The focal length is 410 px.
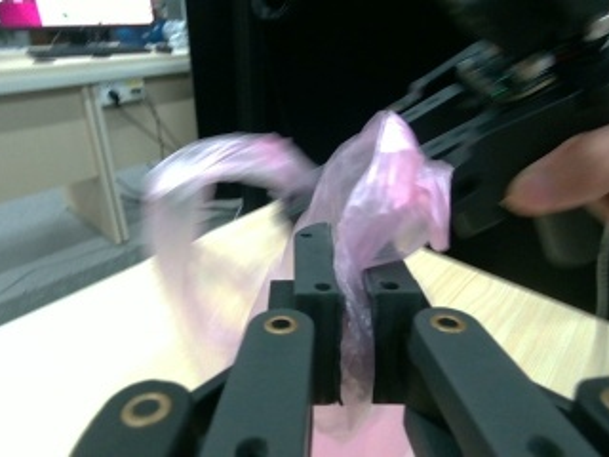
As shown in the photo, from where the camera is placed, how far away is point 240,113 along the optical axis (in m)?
1.544

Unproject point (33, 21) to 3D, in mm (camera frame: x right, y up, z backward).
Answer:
(-1076, 819, -1625)

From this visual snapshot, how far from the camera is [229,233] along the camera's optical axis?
0.624 meters

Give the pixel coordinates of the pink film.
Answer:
(356, 315)

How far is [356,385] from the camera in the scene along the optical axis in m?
0.086

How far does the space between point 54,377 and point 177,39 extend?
6.203ft

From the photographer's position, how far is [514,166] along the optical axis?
14.3cm

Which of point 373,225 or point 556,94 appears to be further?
point 556,94

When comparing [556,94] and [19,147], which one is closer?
[556,94]

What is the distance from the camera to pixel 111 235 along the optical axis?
71.91 inches

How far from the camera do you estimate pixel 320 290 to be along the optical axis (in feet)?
0.274

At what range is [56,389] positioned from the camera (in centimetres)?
37.0

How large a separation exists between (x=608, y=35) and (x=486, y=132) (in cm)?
5.0

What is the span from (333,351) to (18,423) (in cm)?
38.0

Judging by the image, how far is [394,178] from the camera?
10.3 cm

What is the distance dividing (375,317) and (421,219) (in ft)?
0.108

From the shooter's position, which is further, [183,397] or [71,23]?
[71,23]

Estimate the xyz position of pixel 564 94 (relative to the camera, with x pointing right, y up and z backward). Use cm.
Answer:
(8.6, 4.4, -13.5)
